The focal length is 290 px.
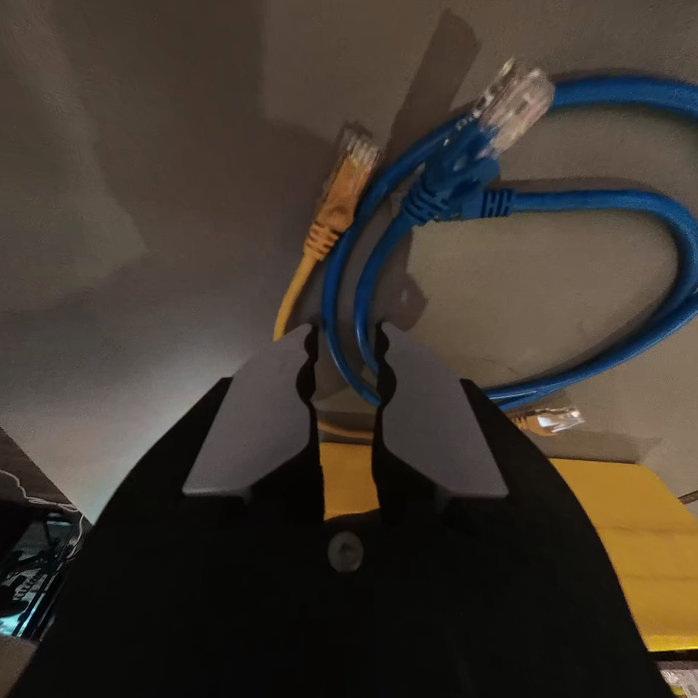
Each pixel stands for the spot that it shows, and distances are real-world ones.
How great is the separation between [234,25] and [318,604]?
130 millimetres

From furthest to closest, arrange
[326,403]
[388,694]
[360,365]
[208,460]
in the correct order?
[326,403]
[360,365]
[208,460]
[388,694]

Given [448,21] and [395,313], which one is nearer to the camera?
[448,21]

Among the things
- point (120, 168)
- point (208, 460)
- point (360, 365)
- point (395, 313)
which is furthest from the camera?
point (360, 365)

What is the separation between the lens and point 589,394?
18.1 centimetres

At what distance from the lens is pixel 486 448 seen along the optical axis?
7.2 centimetres

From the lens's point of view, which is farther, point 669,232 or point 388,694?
point 669,232

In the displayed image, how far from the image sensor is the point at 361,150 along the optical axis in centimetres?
9.3

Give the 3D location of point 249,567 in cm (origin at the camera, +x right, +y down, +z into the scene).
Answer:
(-1.6, 3.5, 4.7)

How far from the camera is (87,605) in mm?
46

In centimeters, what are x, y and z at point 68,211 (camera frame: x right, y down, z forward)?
(-10.3, -5.1, 10.8)

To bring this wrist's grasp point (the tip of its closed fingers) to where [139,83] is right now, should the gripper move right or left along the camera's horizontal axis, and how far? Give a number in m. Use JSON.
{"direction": "left", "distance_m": 0.060}

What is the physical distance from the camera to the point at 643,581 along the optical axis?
0.547 ft

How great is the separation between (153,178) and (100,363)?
11.3cm

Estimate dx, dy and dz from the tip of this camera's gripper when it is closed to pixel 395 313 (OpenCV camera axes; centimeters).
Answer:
(2.3, -0.7, -0.3)

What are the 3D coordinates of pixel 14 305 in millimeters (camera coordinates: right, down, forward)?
(-154, -20, 135)

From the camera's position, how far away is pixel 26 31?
0.254 ft

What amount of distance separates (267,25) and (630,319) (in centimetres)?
18.6

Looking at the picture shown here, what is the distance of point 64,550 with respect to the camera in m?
2.409

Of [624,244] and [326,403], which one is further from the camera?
[326,403]

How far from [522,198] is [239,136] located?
94 mm

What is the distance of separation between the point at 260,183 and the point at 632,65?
114 millimetres

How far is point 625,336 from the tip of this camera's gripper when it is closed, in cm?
14.2

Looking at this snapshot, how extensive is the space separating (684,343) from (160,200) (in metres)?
0.253

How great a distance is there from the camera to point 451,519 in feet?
0.206

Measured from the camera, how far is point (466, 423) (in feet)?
0.257

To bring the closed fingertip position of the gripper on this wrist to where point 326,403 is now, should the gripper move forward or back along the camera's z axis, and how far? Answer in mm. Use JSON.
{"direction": "forward", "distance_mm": 43}
